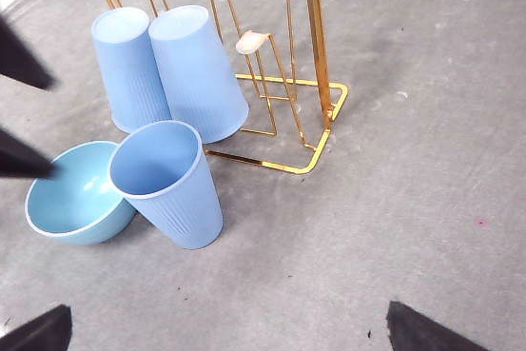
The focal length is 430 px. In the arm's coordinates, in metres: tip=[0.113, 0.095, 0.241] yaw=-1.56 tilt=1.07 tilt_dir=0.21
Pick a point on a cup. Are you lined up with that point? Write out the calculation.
Cup: at (159, 168)
Going straight down, the gripper lands: below the image
Gap right in the image ≈ -0.116 m
Gap up in the image ≈ 0.221 m
Image right, in the arm's axes = (cos(yaw), sin(yaw)) = (cos(-1.56), sin(-1.56)) = (0.011, -1.000)
Image up, in the arm's axes = (-sin(yaw), cos(yaw)) = (1.000, 0.011)
Move = gap right × image right + gap up × image up = -0.116 × (0.011, -1.000) + 0.221 × (1.000, 0.011) = (0.220, 0.118) m
Target = tip + move = (0.113, 0.095) + (0.220, 0.118) = (0.333, 0.213) m
Distance to move = √(0.220² + 0.118²) = 0.250 m
Lined up (within 0.02 m)? 0.250 ≥ 0.02, so no
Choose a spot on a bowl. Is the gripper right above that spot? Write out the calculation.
Bowl: at (74, 206)
Going straight down, the gripper lands: below the image
Gap right in the image ≈ -0.245 m
Gap up in the image ≈ 0.249 m
Image right, in the arm's axes = (cos(yaw), sin(yaw)) = (cos(-1.56), sin(-1.56)) = (0.011, -1.000)
Image up, in the arm's axes = (-sin(yaw), cos(yaw)) = (1.000, 0.011)
Move = gap right × image right + gap up × image up = -0.245 × (0.011, -1.000) + 0.249 × (1.000, 0.011) = (0.246, 0.248) m
Target = tip + move = (0.113, 0.095) + (0.246, 0.248) = (0.359, 0.343) m
Distance to move = √(0.246² + 0.248²) = 0.349 m
Lined up (within 0.02 m)? 0.349 ≥ 0.02, so no
